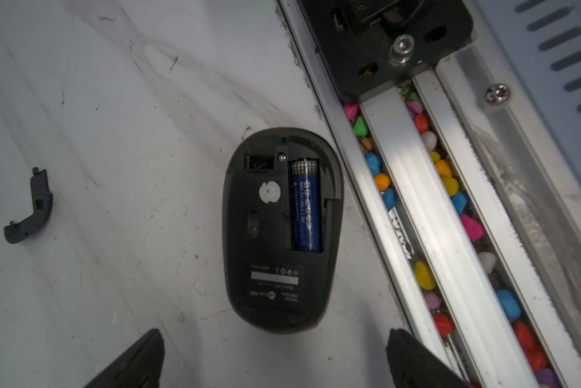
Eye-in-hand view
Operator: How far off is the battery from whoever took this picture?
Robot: 11.1 cm
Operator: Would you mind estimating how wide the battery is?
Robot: 1.2 cm
